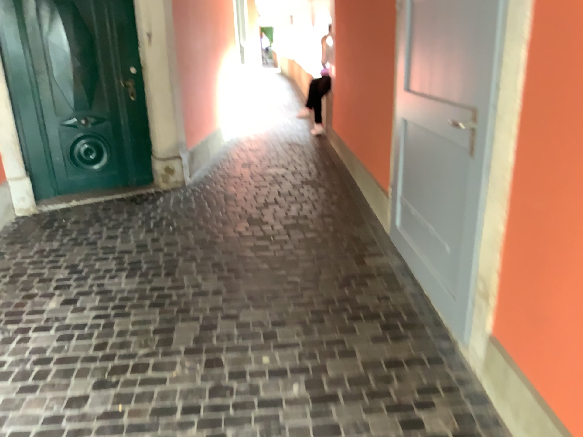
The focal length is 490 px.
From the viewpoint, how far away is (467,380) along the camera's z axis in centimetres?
212

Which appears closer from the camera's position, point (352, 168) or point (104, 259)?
point (104, 259)

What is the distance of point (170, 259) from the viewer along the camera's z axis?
10.8 ft

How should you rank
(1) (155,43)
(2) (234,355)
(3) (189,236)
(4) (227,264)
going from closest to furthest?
(2) (234,355) < (4) (227,264) < (3) (189,236) < (1) (155,43)

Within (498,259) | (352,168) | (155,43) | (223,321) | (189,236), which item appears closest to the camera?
(498,259)

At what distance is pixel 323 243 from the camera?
348cm

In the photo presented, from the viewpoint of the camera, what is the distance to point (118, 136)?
14.9 feet

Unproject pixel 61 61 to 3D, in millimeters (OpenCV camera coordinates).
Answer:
(-1921, -1343, 4160)

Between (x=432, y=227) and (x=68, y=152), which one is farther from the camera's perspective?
(x=68, y=152)

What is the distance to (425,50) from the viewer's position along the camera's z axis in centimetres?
258

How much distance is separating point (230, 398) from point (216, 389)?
8 cm

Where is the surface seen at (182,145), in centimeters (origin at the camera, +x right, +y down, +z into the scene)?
(-100, -70, 468)

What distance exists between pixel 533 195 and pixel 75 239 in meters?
3.15

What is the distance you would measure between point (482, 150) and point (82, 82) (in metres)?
3.60

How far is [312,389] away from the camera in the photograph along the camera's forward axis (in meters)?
2.07

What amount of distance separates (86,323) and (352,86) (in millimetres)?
3298

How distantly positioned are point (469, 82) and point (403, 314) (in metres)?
1.22

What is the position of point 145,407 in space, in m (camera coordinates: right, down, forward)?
(-0.57, 0.77, 1.98)

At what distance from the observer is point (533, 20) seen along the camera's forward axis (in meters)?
1.57

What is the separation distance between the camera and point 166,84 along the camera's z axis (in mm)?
4406

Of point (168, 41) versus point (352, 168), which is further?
point (352, 168)

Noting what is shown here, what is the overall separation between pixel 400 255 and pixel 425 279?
20.3 inches

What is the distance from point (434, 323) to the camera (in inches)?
98.3
